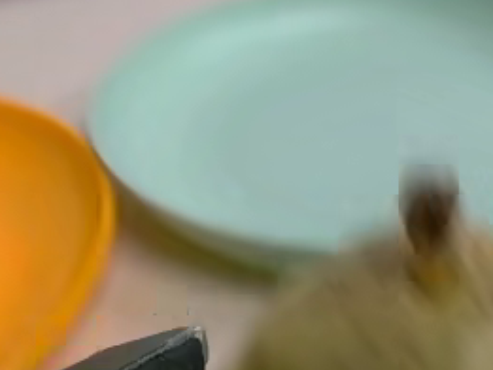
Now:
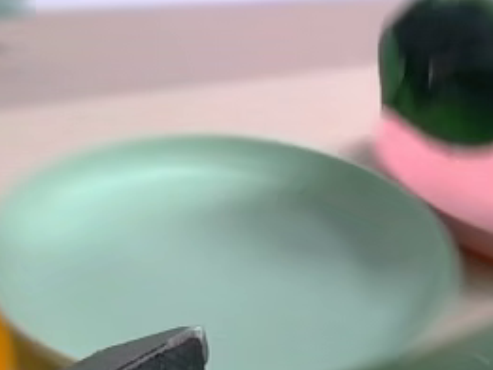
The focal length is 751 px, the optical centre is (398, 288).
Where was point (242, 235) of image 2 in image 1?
[400, 86]
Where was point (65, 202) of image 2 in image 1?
[200, 57]
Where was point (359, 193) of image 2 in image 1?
out of view
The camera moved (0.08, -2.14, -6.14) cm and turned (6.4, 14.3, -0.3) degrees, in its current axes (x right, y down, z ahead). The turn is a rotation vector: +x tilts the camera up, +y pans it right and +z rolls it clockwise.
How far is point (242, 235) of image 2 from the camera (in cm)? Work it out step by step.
Match in image 1: (400, 86)
Lens distortion: small
Without the rotation = (400, 86) rotated by (-6.4, -14.3, 0.3) degrees = (212, 169)
Disparity in y = 169 - 235 = -66 px
Pixels from centre = 169 - 288 = -119 px
Depth = (focal length × move down - pixels from centre × move ahead) / disparity = (751 × (-2.14) - (-119) × (-6.14)) / (-66) = (-1607.14 - 730.66) / (-66) = -2337.8 / (-66) = 35.4 cm
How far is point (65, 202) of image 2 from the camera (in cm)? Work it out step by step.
Match in image 1: (200, 57)
Lens distortion: small
Without the rotation = (200, 57) rotated by (-6.4, -14.3, 0.3) degrees = (-9, 126)
Disparity in y = 126 - 202 = -76 px
Pixels from centre = 126 - 288 = -162 px
Depth = (focal length × move down - pixels from centre × move ahead) / disparity = (751 × (-2.14) - (-162) × (-6.14)) / (-76) = (-1607.14 - 994.68) / (-76) = -2601.82 / (-76) = 34.2 cm
